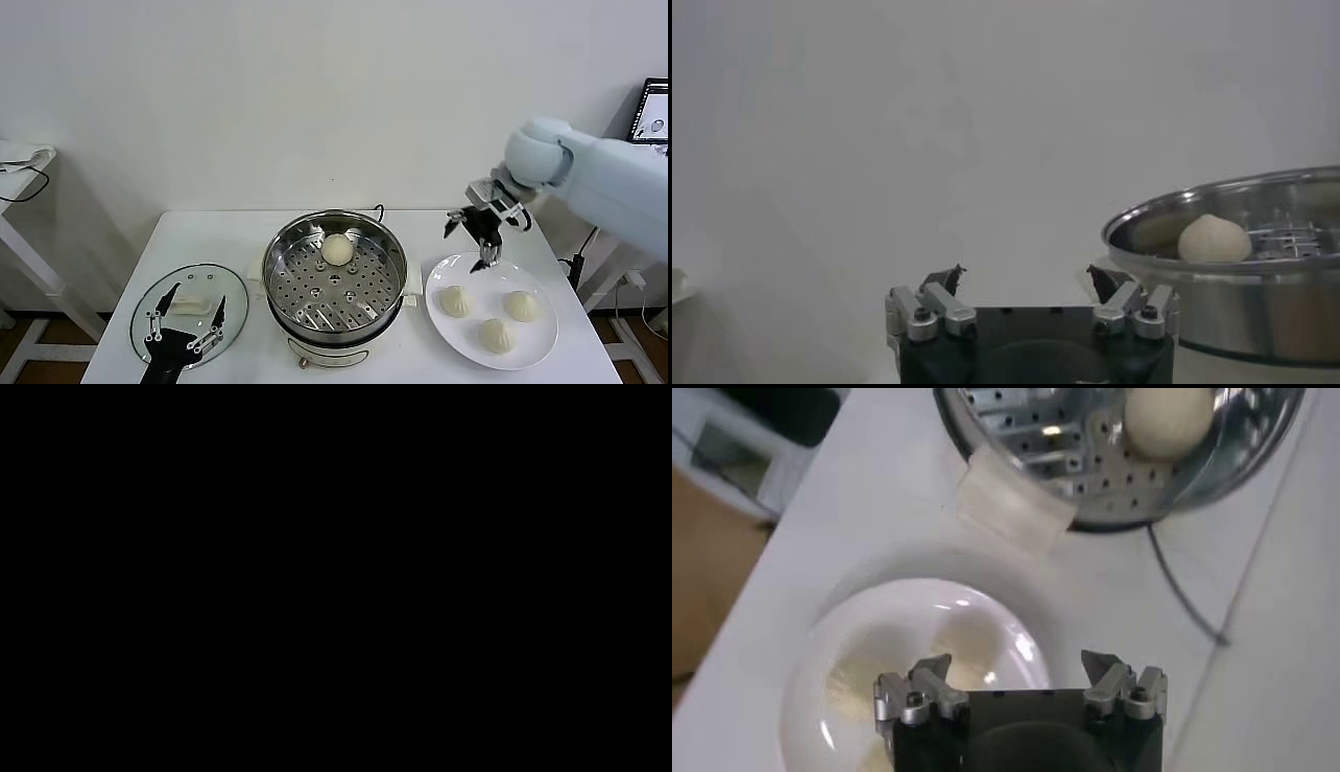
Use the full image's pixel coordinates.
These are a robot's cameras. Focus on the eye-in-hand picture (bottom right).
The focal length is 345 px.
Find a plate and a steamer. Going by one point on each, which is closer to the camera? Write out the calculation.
Plate: at (848, 649), depth ≈ 40.4 cm
Steamer: at (1091, 483), depth ≈ 31.1 cm
Depths: 31.1 < 40.4
Answer: steamer
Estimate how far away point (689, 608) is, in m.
1.046
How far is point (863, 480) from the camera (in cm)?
42.1
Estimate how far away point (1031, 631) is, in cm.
45.6
